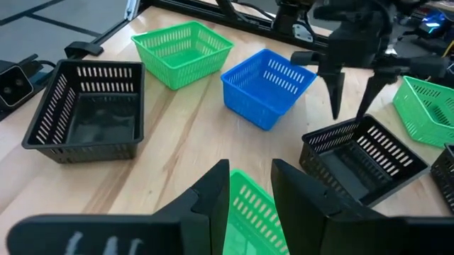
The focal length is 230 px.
**Question:** With the black basket at x=86, y=128 as reference, choose right or left: where is the green basket at x=183, y=50 in the image?
(1) right
(2) left
**Answer:** 1

**Question:** Lateral avoidance of the blue basket at x=265, y=82: which direction should the gripper move?
(1) right
(2) left
**Answer:** 2

**Question:** quick depth q: does the black basket at x=86, y=128 need to go farther from the cam or closer to the cam to get to the blue basket at x=265, y=82?
(1) closer
(2) farther
**Answer:** 2

**Question:** Choose down or up: on screen, which way is the green basket at x=183, y=50 from the black basket at x=86, y=128?
(1) down
(2) up
**Answer:** 2

**Question:** To land on the black basket at x=86, y=128, should the blue basket at x=265, y=82 move up or down on screen?
(1) up
(2) down
**Answer:** 2

**Question:** From the camera's viewpoint, does the black basket at x=86, y=128 sit closer or farther than the green basket at x=183, y=50?
(1) closer
(2) farther
**Answer:** 1

